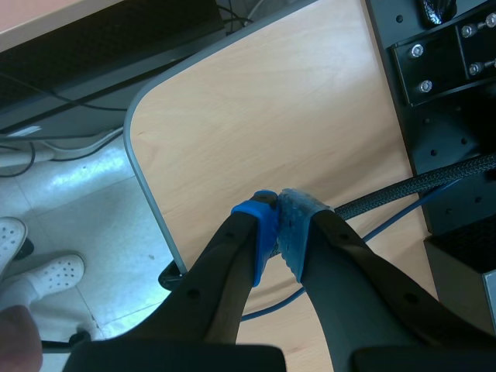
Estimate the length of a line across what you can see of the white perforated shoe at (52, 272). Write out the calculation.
True size ≈ 9.8 cm
Endpoints: (48, 262), (59, 291)
Apparent size = √((59 − 48)² + (291 − 262)²) = 31 px
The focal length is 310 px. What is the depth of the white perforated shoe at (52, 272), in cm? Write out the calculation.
Depth = focal length × true size ÷ apparent size = 310 × 9.8 ÷ 31 = 98.0 cm
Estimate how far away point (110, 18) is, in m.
0.391
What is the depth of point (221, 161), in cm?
27.4
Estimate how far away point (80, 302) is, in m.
1.027
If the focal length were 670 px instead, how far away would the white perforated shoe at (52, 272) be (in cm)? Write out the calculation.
Depth = focal length × true size ÷ apparent size = 670 × 9.8 ÷ 31 = 211.8 cm
